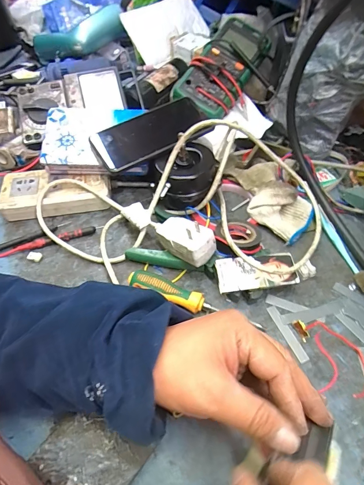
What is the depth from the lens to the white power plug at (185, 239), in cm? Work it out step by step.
Edge pixels: (156, 224), (212, 255)
Physical size across the line of sight ≈ 7.4 cm
Size in the image = √((212 − 156)² + (255 − 224)²) = 64 px
Focal length ≈ 330 px
Depth = focal length × physical size ÷ size in the image = 330 × 7.4 ÷ 64 = 38.2 cm
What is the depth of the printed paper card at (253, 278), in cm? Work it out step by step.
Edge pixels: (218, 282), (297, 272)
Physical size across the line of sight ≈ 8.9 cm
Size in the image = √((297 − 218)² + (282 − 272)²) = 80 px
Depth = focal length × physical size ÷ size in the image = 330 × 8.9 ÷ 80 = 36.7 cm
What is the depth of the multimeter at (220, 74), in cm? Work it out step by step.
Edge pixels: (258, 30), (200, 111)
Physical size across the line of sight ≈ 16.2 cm
Size in the image = √((258 − 200)² + (111 − 30)²) = 100 px
Depth = focal length × physical size ÷ size in the image = 330 × 16.2 ÷ 100 = 53.5 cm
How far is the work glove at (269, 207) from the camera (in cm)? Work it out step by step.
Edge pixels: (228, 165), (288, 244)
Physical size across the line of sight ≈ 13.4 cm
Size in the image = √((288 − 228)² + (244 − 165)²) = 99 px
Depth = focal length × physical size ÷ size in the image = 330 × 13.4 ÷ 99 = 44.7 cm
